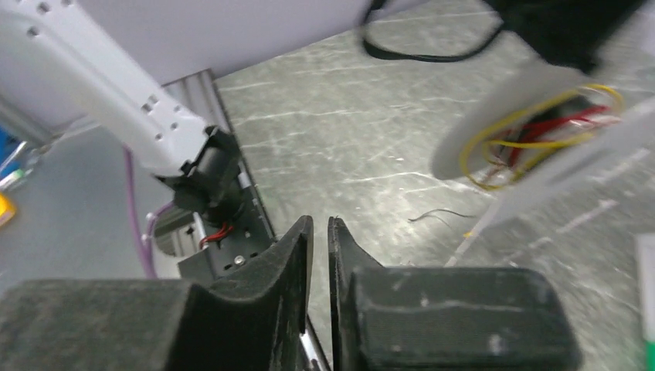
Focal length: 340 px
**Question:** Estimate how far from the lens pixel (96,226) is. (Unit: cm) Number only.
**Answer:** 48.0

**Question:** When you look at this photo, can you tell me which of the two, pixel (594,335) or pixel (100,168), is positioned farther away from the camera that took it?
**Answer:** pixel (100,168)

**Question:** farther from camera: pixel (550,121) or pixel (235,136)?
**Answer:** pixel (235,136)

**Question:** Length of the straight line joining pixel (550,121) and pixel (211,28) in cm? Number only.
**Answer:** 53.7

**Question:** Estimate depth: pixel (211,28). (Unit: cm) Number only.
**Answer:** 57.1

